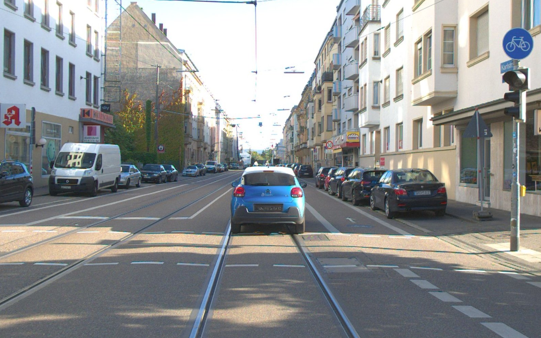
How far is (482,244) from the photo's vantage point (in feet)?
36.8

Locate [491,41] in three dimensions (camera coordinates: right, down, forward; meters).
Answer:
(8.05, -4.43, 19.69)

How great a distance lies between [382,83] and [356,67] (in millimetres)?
9731

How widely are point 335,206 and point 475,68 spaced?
7.22m

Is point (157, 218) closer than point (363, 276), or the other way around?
point (363, 276)

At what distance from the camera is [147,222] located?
14869mm

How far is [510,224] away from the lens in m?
13.6

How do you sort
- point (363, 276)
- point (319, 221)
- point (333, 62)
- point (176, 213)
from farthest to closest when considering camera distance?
point (333, 62) > point (176, 213) > point (319, 221) > point (363, 276)

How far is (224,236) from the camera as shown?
1185 cm

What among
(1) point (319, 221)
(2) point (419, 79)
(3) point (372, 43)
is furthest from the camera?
(3) point (372, 43)

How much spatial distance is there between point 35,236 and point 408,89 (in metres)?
22.8

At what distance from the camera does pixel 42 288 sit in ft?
23.2

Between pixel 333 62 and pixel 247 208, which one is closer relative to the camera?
pixel 247 208

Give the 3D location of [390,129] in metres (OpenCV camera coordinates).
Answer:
(7.59, -2.41, 34.50)

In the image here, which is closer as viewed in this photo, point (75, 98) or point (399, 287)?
point (399, 287)

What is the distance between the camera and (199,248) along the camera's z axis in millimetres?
10145

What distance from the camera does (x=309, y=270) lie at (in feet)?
26.6

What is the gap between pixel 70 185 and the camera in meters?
25.5

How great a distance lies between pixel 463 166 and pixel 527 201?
220 inches

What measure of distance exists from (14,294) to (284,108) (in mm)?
68493

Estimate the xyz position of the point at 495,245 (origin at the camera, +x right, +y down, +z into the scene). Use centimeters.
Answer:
(459, 149, 1106)

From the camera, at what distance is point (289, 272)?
26.1 feet

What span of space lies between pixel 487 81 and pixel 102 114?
2747cm
